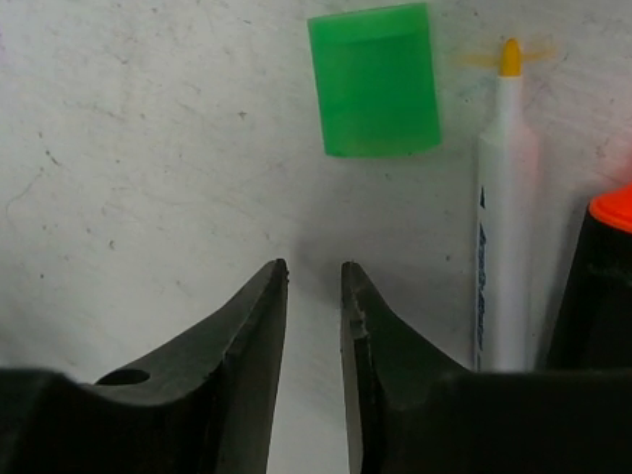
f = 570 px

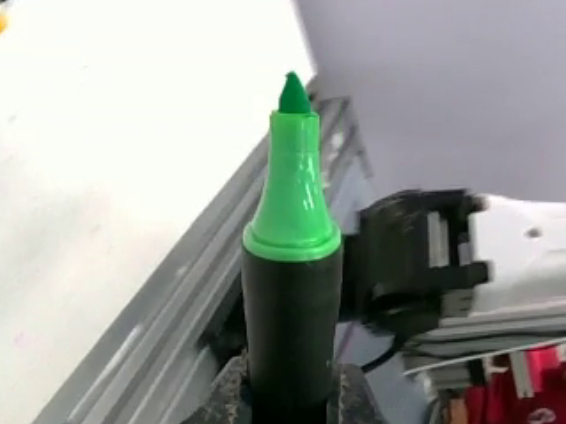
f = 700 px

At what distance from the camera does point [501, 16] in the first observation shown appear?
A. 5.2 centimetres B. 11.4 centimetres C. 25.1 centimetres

B.

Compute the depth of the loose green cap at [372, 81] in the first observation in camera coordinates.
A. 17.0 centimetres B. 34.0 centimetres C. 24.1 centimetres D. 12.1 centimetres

D.

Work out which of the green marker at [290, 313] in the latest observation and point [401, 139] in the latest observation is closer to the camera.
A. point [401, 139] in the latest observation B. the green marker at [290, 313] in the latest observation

B.

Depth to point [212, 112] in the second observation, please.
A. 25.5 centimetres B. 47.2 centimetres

B.

